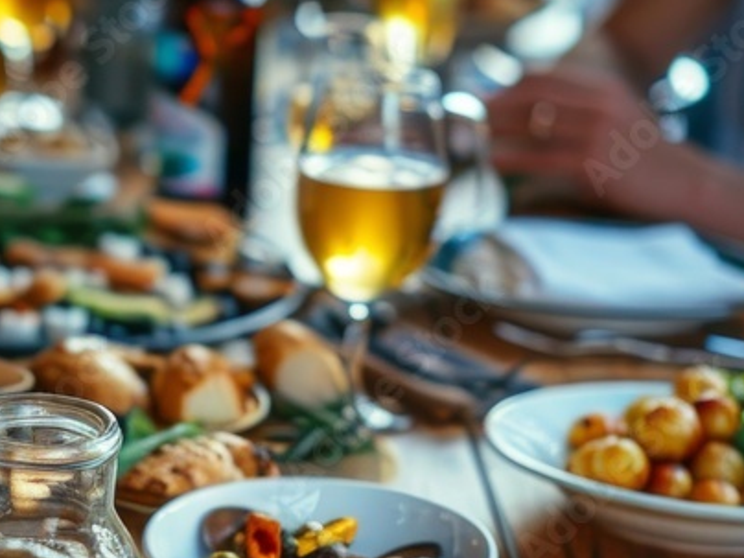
Depth to the dark bottle seen at [210, 34], please. (in meters)
1.84 m
Depth to the wine glass seen at [371, 194], please. (in meters)
1.47 m
Depth to the glass jar with snacks, please. (in meters)
1.08 m
